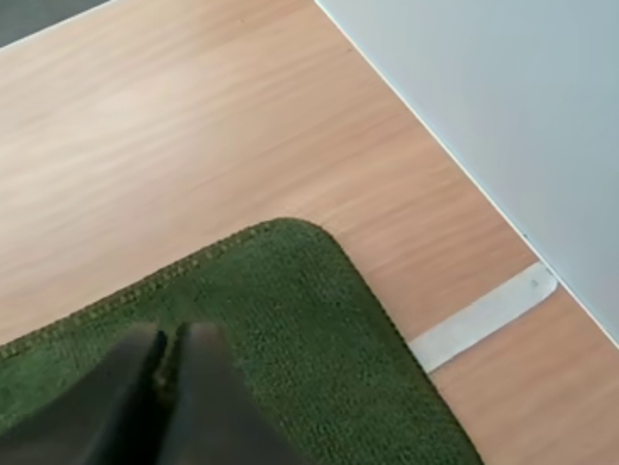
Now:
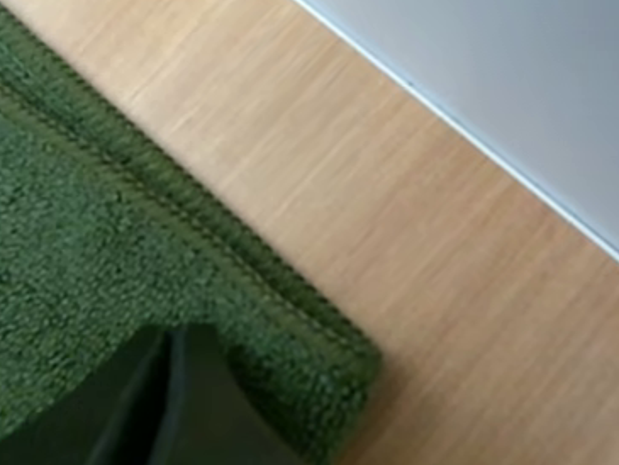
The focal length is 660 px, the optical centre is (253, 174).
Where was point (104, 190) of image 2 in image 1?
out of view
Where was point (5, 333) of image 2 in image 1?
out of view
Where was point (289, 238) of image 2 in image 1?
out of view
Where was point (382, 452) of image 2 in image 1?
out of view
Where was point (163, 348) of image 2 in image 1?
on the gripper
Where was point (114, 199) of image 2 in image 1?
out of view
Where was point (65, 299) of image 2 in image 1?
out of view
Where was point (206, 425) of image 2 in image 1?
on the gripper
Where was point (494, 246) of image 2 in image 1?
out of view
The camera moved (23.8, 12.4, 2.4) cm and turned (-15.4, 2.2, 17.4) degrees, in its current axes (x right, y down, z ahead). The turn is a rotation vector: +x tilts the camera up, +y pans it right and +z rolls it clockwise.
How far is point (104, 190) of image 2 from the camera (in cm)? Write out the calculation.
Match in image 1: out of view, so can't triangulate
Depth by eye ≈ 12.9 cm
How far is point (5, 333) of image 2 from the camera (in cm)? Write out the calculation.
Match in image 1: out of view, so can't triangulate
Depth by eye ≈ 12.6 cm
